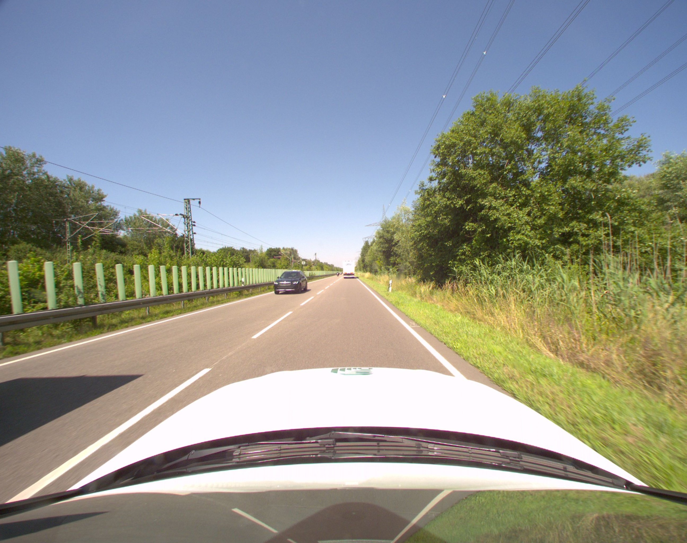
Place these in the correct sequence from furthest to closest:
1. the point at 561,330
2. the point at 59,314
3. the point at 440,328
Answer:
the point at 440,328 → the point at 561,330 → the point at 59,314

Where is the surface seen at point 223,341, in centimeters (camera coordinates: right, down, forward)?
(-281, 159, 578)

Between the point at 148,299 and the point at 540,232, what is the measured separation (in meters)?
14.4

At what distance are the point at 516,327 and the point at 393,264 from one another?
2987 centimetres

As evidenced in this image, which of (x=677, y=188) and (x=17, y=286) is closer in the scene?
(x=17, y=286)

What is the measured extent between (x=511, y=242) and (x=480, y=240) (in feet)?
4.09

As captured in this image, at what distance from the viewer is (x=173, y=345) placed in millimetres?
5497

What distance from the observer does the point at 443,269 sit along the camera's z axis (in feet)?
57.4

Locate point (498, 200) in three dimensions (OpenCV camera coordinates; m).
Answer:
(5.72, -2.59, 9.78)

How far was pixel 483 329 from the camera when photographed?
6097 mm

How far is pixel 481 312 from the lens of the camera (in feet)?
25.7

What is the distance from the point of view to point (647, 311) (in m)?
4.00

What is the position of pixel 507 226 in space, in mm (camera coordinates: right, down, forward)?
(5749, -1544, 9281)

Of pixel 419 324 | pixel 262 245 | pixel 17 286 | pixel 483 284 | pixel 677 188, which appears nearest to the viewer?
pixel 17 286

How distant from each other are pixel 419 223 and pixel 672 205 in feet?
42.2

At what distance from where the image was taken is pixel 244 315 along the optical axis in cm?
921

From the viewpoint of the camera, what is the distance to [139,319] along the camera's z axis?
851 cm

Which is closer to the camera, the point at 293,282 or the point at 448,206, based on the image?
the point at 448,206

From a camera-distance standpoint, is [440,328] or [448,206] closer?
[440,328]

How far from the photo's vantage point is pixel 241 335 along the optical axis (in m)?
6.31

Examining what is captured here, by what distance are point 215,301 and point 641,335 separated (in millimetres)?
15525

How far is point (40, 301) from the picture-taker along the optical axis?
3220mm

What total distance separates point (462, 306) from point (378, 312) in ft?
9.67
